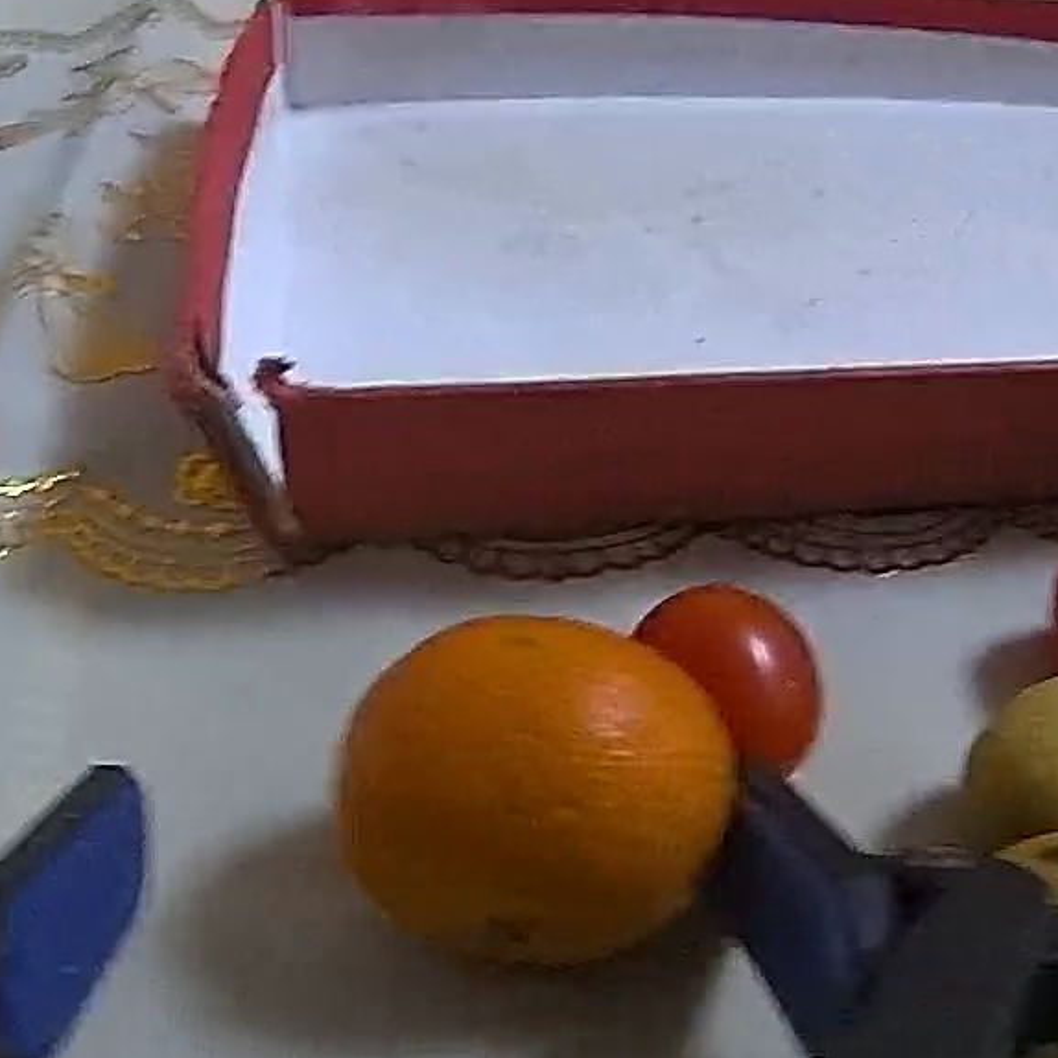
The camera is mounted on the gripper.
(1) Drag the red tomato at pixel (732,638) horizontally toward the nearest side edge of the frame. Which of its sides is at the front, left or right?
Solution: right
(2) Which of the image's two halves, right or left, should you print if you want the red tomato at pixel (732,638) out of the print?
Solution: left
